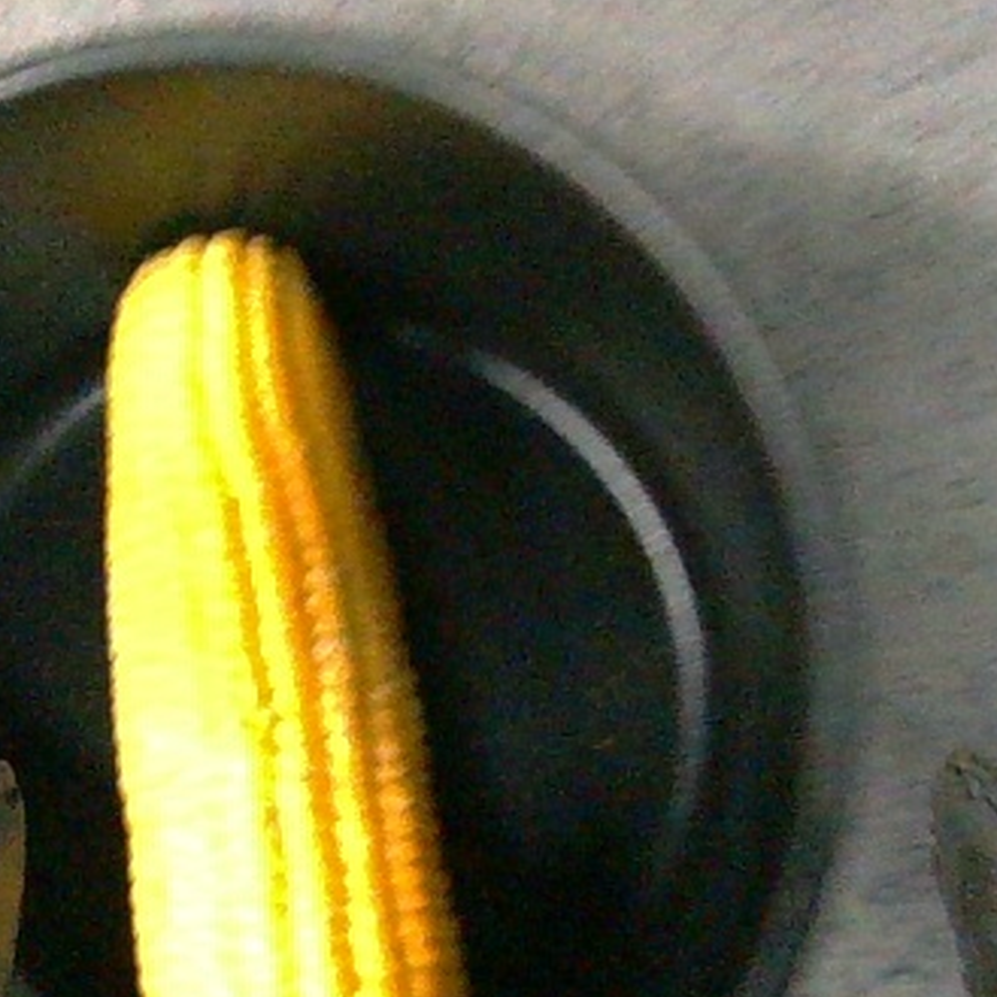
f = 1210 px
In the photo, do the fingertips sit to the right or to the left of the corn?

right

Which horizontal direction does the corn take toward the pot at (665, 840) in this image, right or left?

right

